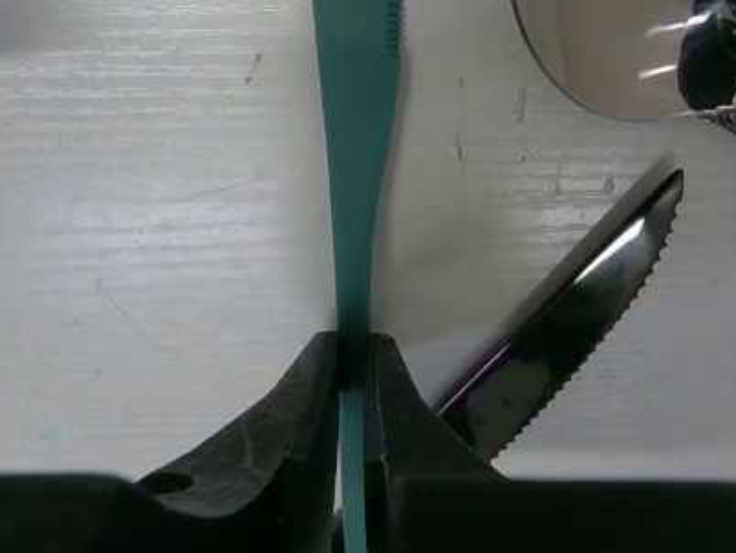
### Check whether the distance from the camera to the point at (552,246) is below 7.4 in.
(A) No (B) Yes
B

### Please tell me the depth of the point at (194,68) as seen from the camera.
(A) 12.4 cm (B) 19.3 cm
A

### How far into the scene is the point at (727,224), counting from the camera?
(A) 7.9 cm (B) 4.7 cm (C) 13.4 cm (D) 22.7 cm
C

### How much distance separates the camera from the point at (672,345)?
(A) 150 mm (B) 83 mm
A

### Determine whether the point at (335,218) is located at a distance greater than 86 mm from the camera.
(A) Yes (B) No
A

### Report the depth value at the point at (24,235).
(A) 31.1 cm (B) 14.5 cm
B

